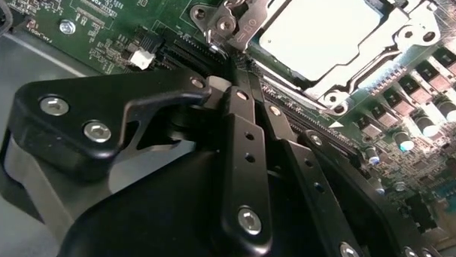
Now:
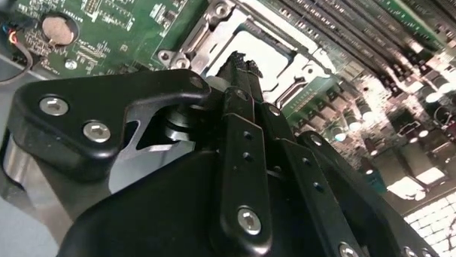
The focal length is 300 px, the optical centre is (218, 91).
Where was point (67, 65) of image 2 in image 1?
[62, 28]
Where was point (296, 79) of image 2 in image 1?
[385, 47]
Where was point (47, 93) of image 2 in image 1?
on the gripper
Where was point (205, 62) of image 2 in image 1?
[259, 21]
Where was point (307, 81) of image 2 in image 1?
[400, 51]
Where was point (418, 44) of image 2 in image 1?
out of view
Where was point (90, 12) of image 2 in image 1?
out of view
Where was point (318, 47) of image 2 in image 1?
[422, 1]
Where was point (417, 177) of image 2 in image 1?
out of view
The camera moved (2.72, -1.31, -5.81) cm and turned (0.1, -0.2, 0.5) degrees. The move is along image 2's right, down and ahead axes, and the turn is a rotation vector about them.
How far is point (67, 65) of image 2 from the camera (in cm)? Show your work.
Same point in image 1: (62, 28)
Lens distortion: small
Corrected for the turn = (62, 28) rotated by (-0.1, 0.2, -0.5) degrees = (63, 30)
Disparity in y = 30 - 65 = -35 px
Pixels from centre = 30 - 91 = -61 px
Depth = (focal length · move down - pixels from centre · move ahead) / disparity = (300 · (-1.31) - (-61) · (-5.81)) / (-35) = (-393 - 354.41) / (-35) = -747.41 / (-35) = 21.4 cm
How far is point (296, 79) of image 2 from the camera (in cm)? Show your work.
Same point in image 1: (385, 47)
Lens distortion: small
Corrected for the turn = (385, 47) rotated by (-0.1, 0.2, -0.5) degrees = (386, 46)
Disparity in x = 386 - 296 = 90 px
Pixels from centre = 386 - 218 = 168 px
Depth = (focal length · move right - pixels from centre · move ahead) / disparity = (300 · 2.72 - 168 · (-5.81)) / 90 = (816 - (-976.08)) / 90 = 1792.08 / 90 = 19.9 cm
